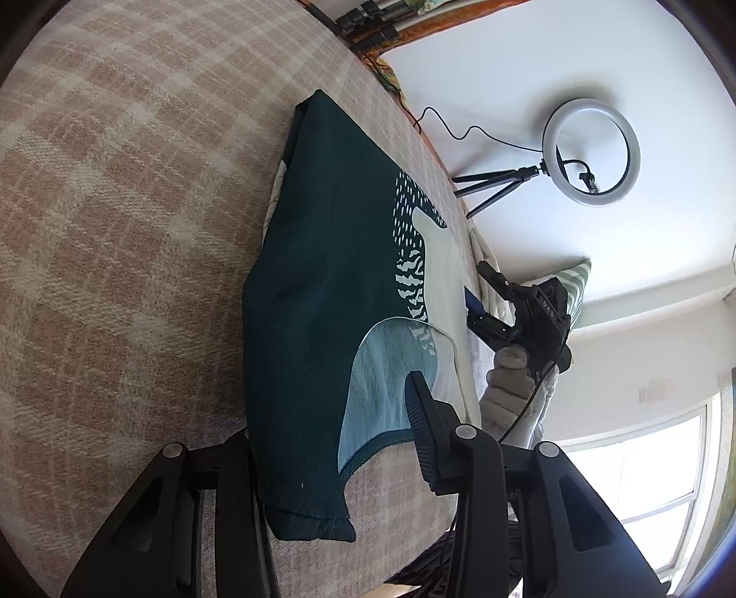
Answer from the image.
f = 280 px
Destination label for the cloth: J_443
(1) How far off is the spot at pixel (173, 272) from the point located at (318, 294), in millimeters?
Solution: roughly 56 millimetres
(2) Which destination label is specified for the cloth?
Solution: J_443
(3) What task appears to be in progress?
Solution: Handling or folding a cloth
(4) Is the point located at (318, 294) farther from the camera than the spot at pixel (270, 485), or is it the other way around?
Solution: the point located at (318, 294)
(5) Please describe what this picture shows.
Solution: A wide-angle view from a gripper shows a dark green cloth with white and pale blue patterned areas on a plaid surface, with a gloved hand holding a second black gripper, a ring light on a tripod, and a bright window beyond.
